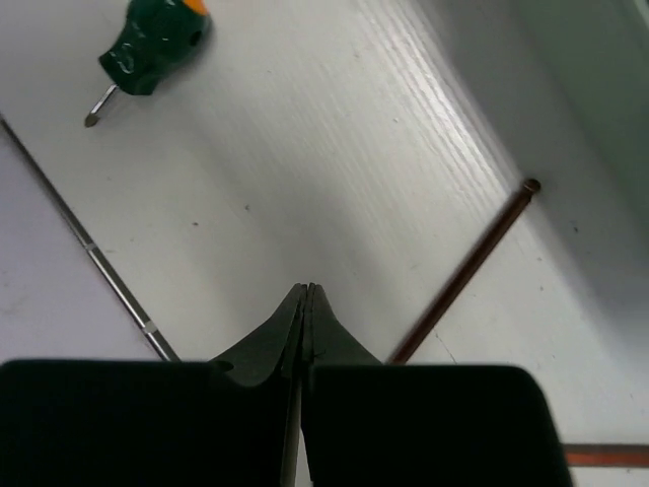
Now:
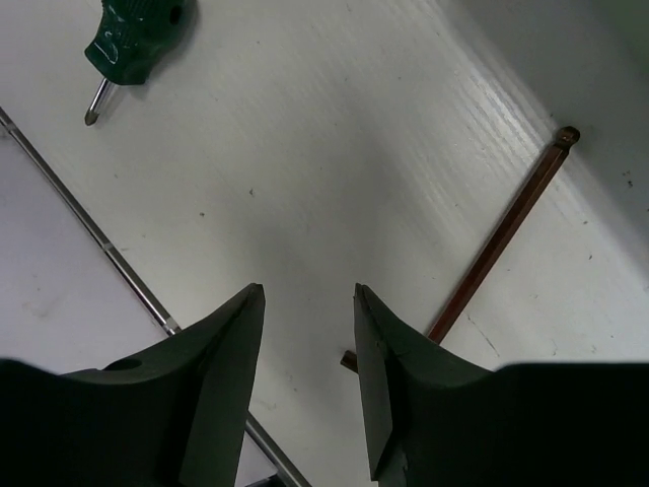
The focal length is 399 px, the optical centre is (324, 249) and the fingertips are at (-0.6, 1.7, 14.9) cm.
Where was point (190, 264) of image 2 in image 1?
[177, 271]
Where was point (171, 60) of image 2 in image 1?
[182, 77]
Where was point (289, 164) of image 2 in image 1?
[286, 185]
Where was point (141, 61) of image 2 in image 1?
[154, 74]
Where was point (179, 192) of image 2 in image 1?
[174, 200]
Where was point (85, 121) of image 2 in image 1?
[85, 123]
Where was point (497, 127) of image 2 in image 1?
[474, 172]
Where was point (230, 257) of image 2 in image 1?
[220, 267]
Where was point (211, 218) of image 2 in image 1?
[204, 228]
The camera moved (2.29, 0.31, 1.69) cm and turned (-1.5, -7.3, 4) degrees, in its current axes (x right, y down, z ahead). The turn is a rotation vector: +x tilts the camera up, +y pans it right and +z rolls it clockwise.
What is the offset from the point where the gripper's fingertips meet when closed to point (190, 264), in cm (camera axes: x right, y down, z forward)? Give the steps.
In image 1: (177, 271)
Lens distortion: small
With the camera's turn undone = (177, 271) rotated by (1.5, 7.3, -4) degrees = (234, 268)
Parallax in x = 234 - 190 = 44 px
Pixels from centre = 234 - 324 = -90 px
Depth = (focal length * move right - pixels from centre * move ahead) / parallax = (399 * 2.29 - (-90) * 1.69) / 44 = (913.71 - (-152.1)) / 44 = 1065.81 / 44 = 24.2 cm
Right of the camera = (x - centre x) * depth / focal length = (190 - 324) * 24.2 / 399 = -8.1 cm
Down from the camera = (y - centre y) * depth / focal length = (264 - 249) * 24.2 / 399 = 0.9 cm
Offset = (right, down, depth) - fingertips = (-8.1, 0.9, 24.2) - (-0.6, 1.7, 14.9) = (-7.5, -0.8, 9.3) cm
Is that point where the fingertips would close? no
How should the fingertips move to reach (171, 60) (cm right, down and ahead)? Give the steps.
In image 1: (182, 77)
Lens distortion: small
With the camera's turn undone = (182, 77) rotated by (1.5, 7.3, -4) degrees = (224, 80)
Parallax in x = 224 - 171 = 53 px
Pixels from centre = 224 - 324 = -100 px
Depth = (focal length * move right - pixels from centre * move ahead) / parallax = (399 * 2.29 - (-100) * 1.69) / 53 = (913.71 - (-169)) / 53 = 1082.71 / 53 = 20.4 cm
Right of the camera ≈ -8.0 cm
Down from the camera ≈ -9.8 cm
Offset = (right, down, depth) - fingertips = (-8.0, -9.8, 20.4) - (-0.6, 1.7, 14.9) = (-7.4, -11.5, 5.5) cm
Is that point where the fingertips would close? no
